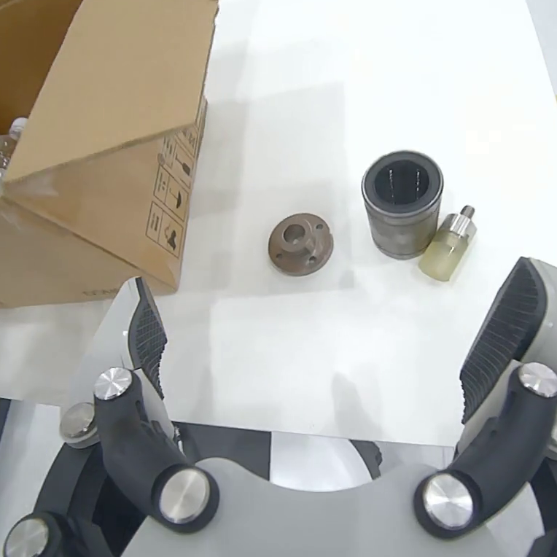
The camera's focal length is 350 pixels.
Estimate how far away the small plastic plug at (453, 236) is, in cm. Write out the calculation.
Physical size ≈ 6.0 cm
Edges: (430, 277), (471, 206)
Apparent size = √((471 - 430)² + (277 - 206)²) = 82 px
Depth = focal length · physical size / apparent size = 350 · 6.0 / 82 = 25.6 cm
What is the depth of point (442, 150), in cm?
30.4
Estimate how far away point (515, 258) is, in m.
0.25
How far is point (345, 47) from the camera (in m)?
0.39
